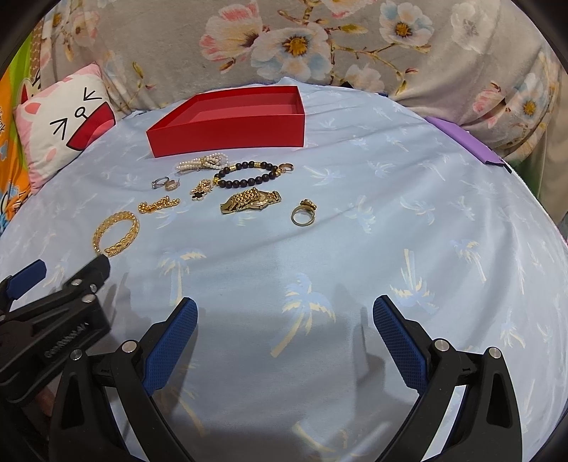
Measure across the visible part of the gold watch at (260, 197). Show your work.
Real size ≈ 5.2 cm
Endpoints: (225, 202), (280, 195)
Size in pixels = √((280 - 225)² + (202 - 195)²) = 55 px
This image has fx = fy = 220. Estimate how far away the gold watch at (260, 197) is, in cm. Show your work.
Depth = focal length · real size / size in pixels = 220 · 5.2 / 55 = 20.8 cm
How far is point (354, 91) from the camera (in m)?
0.461
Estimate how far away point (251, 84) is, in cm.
51.9
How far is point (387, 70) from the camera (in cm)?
44.8
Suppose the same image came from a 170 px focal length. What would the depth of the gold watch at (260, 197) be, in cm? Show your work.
Depth = focal length · real size / size in pixels = 170 · 5.2 / 55 = 16.1 cm
